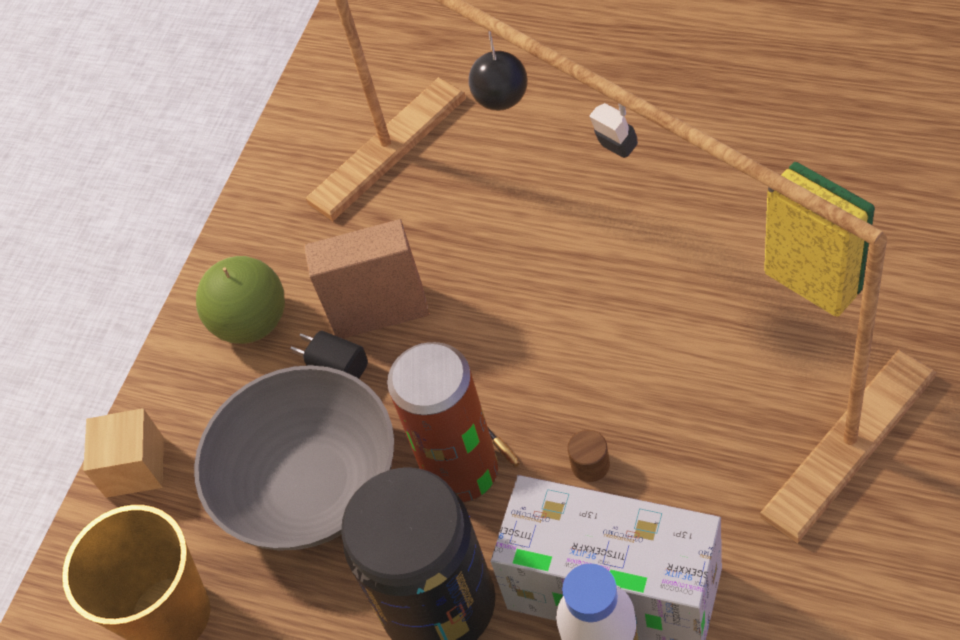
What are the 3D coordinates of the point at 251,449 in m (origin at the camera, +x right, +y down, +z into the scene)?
(-0.165, 0.094, 1.017)

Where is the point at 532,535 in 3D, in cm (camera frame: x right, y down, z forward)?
(3.3, 13.4, 87.2)

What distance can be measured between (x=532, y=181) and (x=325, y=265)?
20.9 centimetres

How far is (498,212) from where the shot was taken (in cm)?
111.8

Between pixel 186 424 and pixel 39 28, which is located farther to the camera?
pixel 39 28

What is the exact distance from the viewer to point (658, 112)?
2.719 ft

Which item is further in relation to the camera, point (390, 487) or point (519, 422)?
point (519, 422)

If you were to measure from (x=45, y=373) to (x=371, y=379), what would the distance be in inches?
42.62

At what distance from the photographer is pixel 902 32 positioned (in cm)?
115.7

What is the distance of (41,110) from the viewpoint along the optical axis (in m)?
2.283

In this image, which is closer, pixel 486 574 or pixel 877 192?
pixel 486 574

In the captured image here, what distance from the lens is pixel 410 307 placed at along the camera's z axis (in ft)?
3.473

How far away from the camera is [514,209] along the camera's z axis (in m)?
1.117

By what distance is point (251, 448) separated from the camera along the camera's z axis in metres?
1.017

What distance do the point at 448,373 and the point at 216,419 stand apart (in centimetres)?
20.6

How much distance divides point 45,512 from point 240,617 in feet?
3.269

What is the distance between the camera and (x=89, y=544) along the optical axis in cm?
91.8
